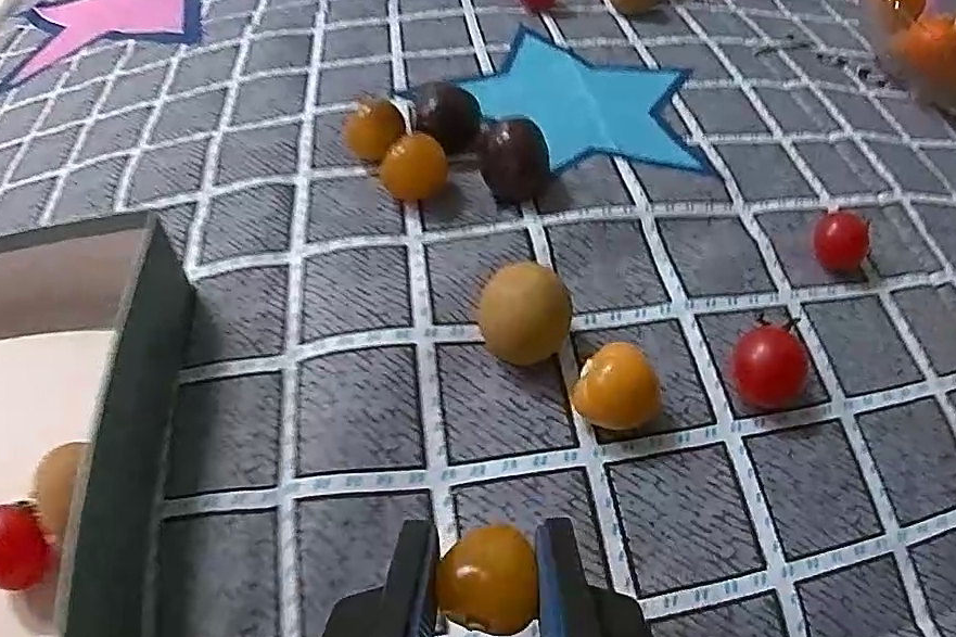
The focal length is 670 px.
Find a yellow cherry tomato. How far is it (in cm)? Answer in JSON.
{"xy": [487, 578], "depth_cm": 11.1}
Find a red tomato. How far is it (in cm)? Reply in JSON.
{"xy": [12, 546], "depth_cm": 13.0}
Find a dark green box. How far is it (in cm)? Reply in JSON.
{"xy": [135, 365], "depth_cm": 15.5}
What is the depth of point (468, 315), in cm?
19.5
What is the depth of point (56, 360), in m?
0.184
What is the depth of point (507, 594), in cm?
11.1
